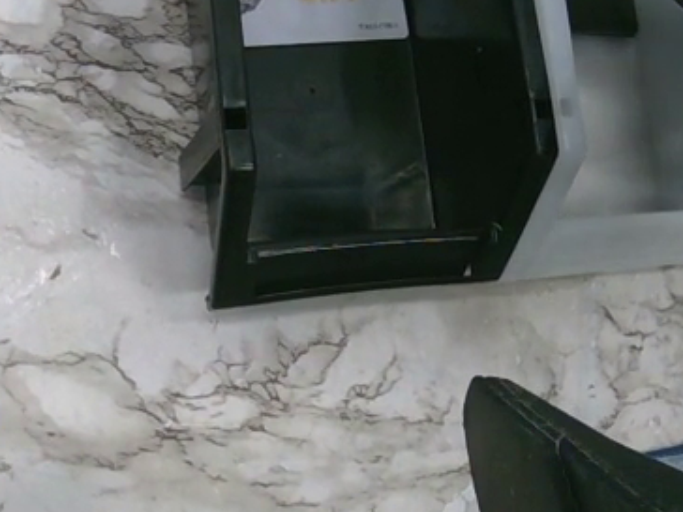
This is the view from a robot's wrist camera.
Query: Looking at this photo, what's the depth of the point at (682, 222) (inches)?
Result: about 14.0 inches
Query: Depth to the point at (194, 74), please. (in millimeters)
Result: about 333 millimeters
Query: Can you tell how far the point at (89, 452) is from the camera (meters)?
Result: about 0.299 meters
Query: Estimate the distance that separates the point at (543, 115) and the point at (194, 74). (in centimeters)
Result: about 13.9 centimeters
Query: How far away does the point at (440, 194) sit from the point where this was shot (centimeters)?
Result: about 35.4 centimeters
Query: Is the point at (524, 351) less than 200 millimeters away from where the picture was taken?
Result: no
